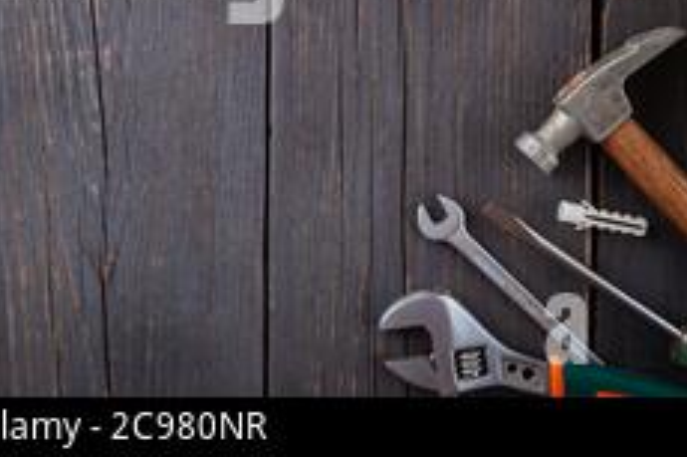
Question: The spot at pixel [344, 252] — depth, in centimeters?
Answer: approx. 103.6 centimeters

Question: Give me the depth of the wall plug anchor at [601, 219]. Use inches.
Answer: approx. 40.1 inches

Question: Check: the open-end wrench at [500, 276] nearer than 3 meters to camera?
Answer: yes

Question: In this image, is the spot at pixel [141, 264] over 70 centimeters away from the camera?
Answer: yes

